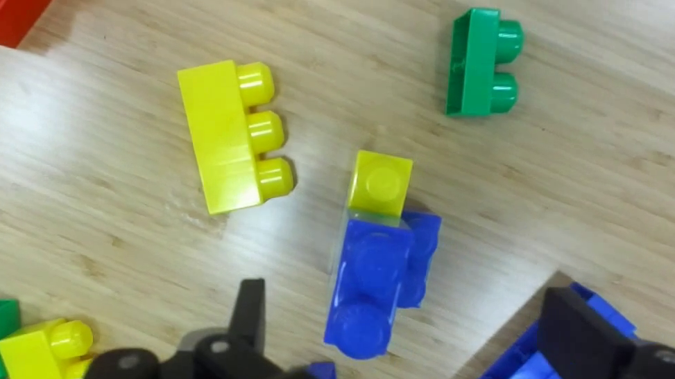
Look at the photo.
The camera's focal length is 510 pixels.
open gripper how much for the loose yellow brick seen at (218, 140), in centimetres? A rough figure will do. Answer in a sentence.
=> The real width of the loose yellow brick seen at (218, 140) is roughly 6 centimetres.
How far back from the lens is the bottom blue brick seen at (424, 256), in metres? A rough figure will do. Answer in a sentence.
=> Along the camera's viewing axis, the bottom blue brick seen at (424, 256) is 0.32 metres out.
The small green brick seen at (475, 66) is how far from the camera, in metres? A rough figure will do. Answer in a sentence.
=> Relative to the camera, the small green brick seen at (475, 66) sits at a depth of 0.31 metres.
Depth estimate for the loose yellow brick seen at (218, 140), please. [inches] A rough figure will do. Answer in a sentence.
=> In camera coordinates, the loose yellow brick seen at (218, 140) has a depth of 13 inches.
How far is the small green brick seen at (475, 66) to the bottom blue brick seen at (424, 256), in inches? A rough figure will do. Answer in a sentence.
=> The actual distance between the small green brick seen at (475, 66) and the bottom blue brick seen at (424, 256) is close to 5 inches.
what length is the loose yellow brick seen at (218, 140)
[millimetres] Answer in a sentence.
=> Physically, the loose yellow brick seen at (218, 140) is about 94 millimetres in length.
